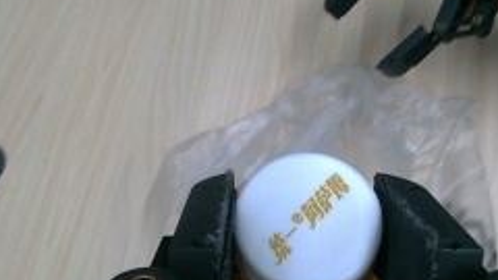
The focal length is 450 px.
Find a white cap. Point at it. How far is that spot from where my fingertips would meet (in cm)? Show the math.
Where the fingertips would meet: pixel (304, 212), depth ≈ 11.4 cm
White cap: pixel (306, 208), depth ≈ 9.1 cm
Ahead = object depth - fingertip depth = 9.1 - 11.4 = -2.3 cm
Right of the fingertips ≈ -0.1 cm
Down from the fingertips ≈ -0.2 cm
Distance = sqrt(ahead^2 + right^2 + down^2) = sqrt((-2.3)^2 + (-0.1)^2 + (-0.2)^2) = 2.3 cm
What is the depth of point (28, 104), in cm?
44.0
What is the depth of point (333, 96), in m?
0.374
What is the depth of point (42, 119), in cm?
43.2
